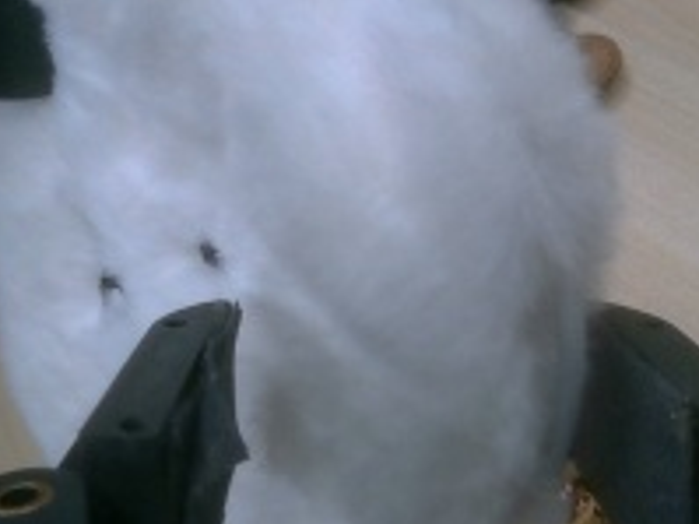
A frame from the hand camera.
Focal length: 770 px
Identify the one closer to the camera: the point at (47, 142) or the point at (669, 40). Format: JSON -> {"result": "point at (47, 142)"}
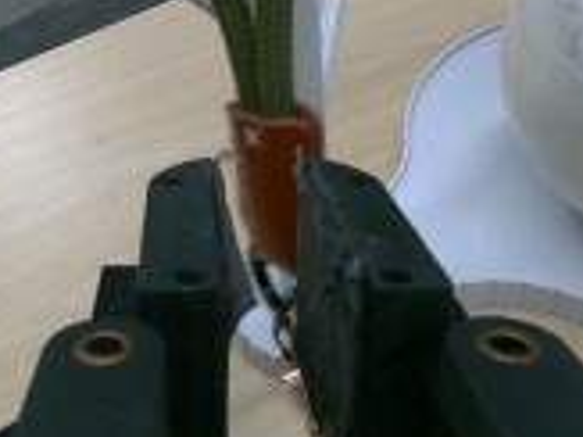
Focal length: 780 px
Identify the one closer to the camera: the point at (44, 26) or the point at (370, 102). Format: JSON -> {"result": "point at (370, 102)"}
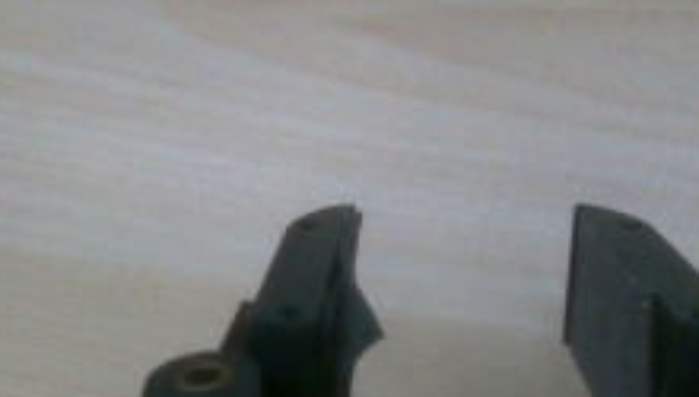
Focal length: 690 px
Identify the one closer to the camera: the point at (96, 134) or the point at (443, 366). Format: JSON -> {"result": "point at (443, 366)"}
